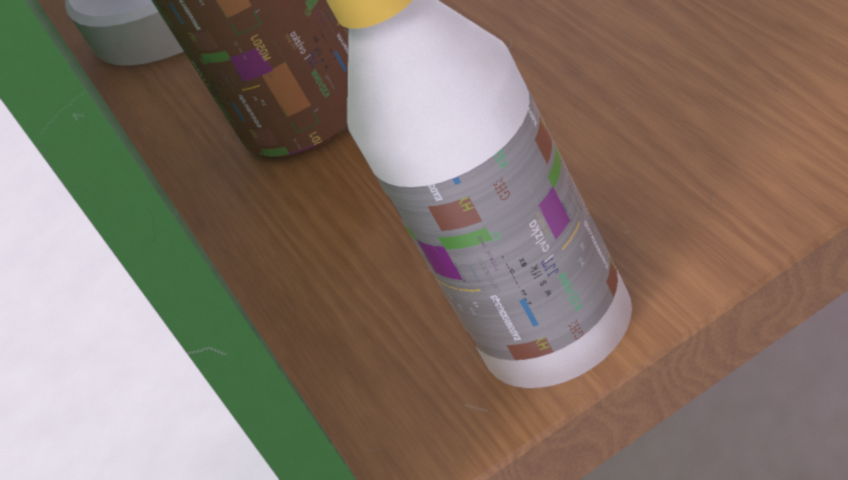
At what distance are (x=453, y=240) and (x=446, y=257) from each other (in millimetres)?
10

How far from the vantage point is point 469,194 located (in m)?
0.563

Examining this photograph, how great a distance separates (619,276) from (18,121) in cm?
24.8

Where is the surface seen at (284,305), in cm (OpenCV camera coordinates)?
(-5.8, 2.7, 72.2)

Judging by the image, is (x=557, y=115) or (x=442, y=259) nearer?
(x=442, y=259)

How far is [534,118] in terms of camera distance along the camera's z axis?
0.573m

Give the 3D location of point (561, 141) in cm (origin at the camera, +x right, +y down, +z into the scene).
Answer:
(5.8, -4.1, 72.3)

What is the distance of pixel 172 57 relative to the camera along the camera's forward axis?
92.6cm

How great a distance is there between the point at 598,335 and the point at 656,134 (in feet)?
0.398

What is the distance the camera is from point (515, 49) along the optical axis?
791 mm

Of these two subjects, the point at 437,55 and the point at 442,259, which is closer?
the point at 437,55

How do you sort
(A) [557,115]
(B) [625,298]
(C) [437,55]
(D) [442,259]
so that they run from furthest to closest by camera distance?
(A) [557,115] → (B) [625,298] → (D) [442,259] → (C) [437,55]

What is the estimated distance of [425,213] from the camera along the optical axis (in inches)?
22.51

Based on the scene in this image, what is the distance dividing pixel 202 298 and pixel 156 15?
1.397 ft

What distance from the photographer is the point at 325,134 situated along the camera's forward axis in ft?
2.591

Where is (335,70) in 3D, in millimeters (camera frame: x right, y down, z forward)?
(-40, -77, 780)

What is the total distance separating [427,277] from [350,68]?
0.154 metres

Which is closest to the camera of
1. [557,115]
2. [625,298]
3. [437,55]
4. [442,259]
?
[437,55]

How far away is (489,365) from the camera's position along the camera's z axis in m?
0.629

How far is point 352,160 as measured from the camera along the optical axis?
0.781m

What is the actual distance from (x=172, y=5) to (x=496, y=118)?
246mm

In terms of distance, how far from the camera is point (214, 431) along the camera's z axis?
167.0 cm
